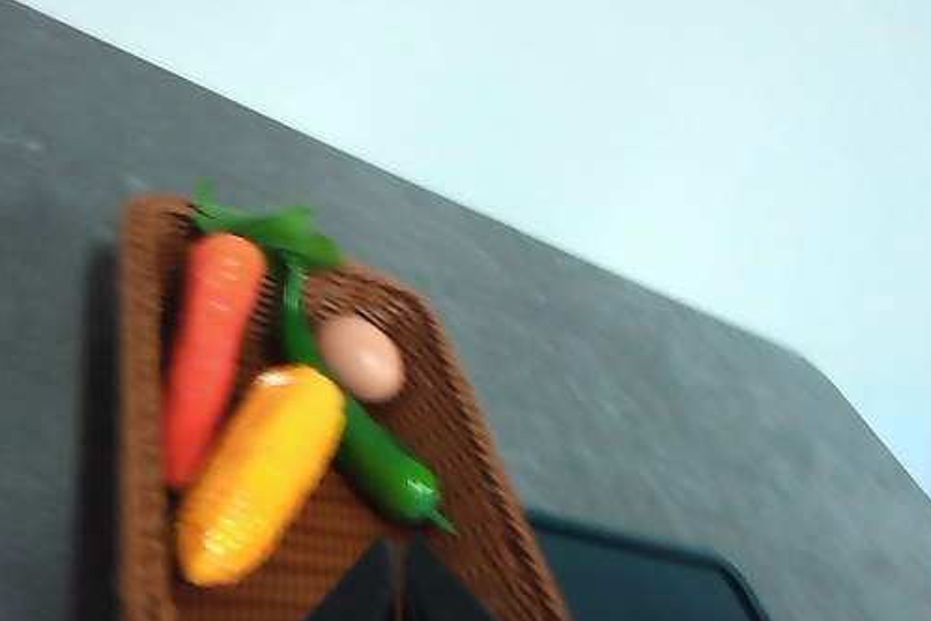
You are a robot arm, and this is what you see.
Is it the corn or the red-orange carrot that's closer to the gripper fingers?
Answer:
corn
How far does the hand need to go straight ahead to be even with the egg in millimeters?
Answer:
338
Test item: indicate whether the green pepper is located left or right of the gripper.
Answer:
left
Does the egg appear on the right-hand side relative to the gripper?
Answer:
no
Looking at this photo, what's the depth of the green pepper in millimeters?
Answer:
430
